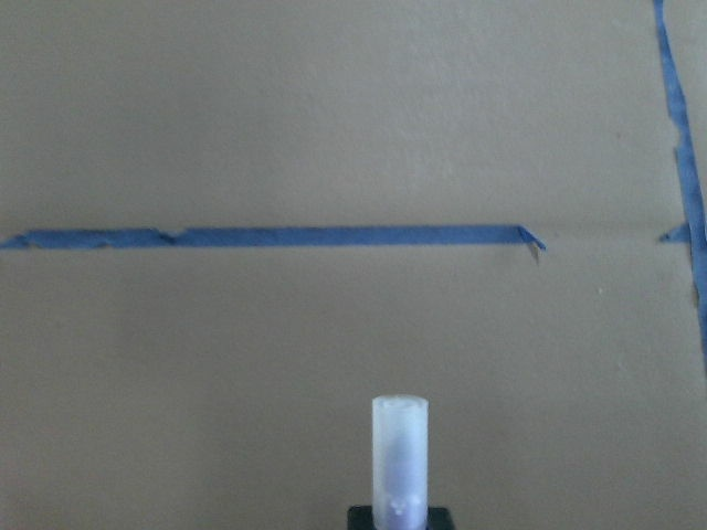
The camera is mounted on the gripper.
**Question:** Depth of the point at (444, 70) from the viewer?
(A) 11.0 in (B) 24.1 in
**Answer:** A

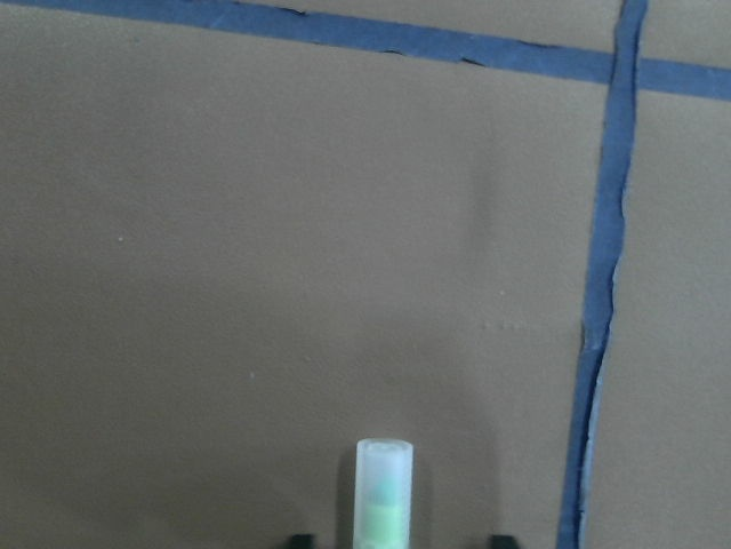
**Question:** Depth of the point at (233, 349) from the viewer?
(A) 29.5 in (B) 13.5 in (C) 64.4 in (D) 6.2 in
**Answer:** D

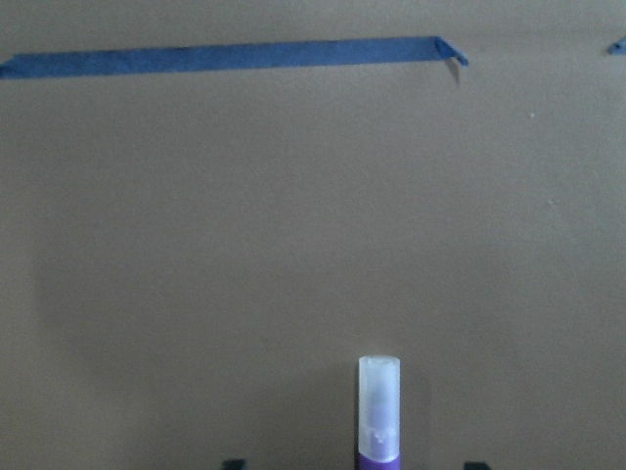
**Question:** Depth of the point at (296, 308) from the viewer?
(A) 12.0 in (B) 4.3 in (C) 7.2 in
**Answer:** C

